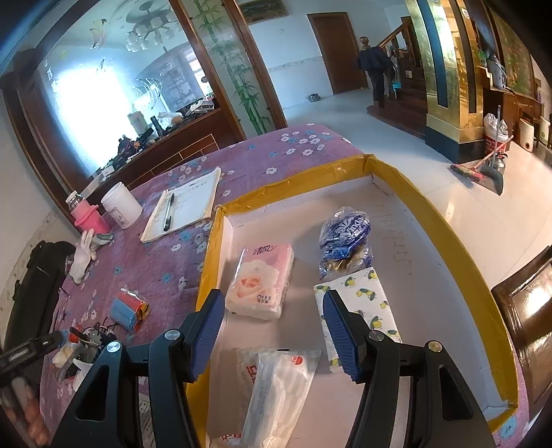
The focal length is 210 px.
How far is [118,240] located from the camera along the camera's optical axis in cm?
45.9

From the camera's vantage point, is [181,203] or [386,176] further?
[181,203]

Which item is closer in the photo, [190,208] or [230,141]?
[190,208]

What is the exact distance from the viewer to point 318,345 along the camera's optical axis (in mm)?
157

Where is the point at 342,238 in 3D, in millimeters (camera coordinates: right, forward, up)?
(63, 185, 0)

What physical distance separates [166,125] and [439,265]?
1360 mm

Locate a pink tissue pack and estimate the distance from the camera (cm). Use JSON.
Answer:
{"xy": [260, 279], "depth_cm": 19.6}

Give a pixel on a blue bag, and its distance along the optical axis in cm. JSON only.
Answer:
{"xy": [345, 238], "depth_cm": 18.3}

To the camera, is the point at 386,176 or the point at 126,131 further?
the point at 126,131

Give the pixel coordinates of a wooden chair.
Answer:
(524,316)

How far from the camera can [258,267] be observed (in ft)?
0.68

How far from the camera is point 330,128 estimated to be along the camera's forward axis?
93.69 inches

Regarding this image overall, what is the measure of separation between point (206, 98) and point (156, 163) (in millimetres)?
459

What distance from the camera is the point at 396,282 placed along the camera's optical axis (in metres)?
0.16

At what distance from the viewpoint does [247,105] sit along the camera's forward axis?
1071 mm

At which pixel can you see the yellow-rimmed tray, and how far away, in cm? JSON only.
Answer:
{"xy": [431, 220], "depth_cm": 15.5}

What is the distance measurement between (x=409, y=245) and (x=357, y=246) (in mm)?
60

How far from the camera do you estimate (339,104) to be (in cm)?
303.2

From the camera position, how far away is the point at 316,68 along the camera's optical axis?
325.0cm

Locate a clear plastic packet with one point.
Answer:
[279,389]

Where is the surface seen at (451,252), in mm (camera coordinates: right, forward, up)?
(151, 131, -12)

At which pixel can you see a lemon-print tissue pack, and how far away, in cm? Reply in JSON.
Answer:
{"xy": [362, 303], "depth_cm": 14.3}

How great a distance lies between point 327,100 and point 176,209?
425.6cm
